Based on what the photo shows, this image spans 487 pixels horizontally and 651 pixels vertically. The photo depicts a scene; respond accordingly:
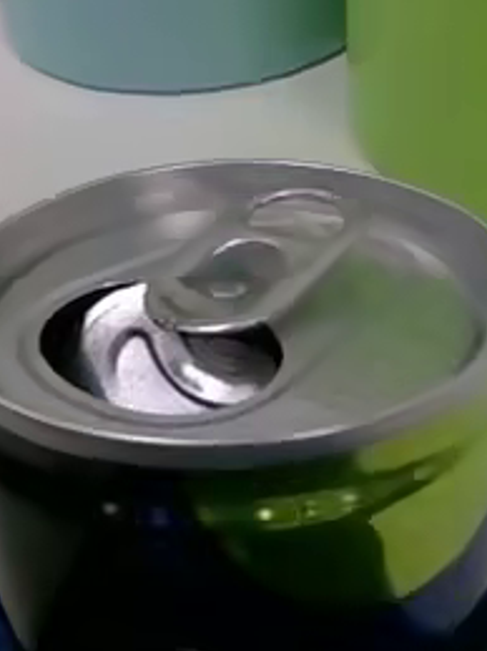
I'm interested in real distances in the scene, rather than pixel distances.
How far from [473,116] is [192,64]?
0.116 metres

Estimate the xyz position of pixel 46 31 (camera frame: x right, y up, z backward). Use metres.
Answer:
(-0.069, 0.103, -0.336)

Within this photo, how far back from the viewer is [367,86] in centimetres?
27.8

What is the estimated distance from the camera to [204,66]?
32.8 cm

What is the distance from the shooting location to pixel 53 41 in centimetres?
33.7

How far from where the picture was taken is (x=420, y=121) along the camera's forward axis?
0.853ft

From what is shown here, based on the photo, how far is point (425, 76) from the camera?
250 millimetres

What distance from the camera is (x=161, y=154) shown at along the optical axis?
306 mm

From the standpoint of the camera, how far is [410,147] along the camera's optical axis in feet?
0.882

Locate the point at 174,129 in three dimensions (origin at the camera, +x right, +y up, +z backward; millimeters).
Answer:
(-23, 64, -318)

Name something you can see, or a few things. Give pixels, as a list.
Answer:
- aluminum can (234,551)

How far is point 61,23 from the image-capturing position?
329mm
